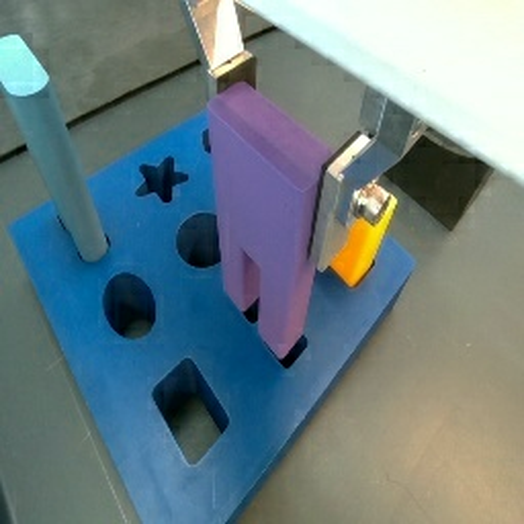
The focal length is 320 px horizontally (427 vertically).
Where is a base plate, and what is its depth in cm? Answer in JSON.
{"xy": [197, 344], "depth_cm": 20.9}
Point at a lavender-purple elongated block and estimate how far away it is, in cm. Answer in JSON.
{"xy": [267, 166], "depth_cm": 12.1}
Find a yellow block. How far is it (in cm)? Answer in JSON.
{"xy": [353, 265], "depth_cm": 22.5}
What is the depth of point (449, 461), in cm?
23.1
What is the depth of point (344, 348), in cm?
21.4
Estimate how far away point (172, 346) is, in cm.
20.7
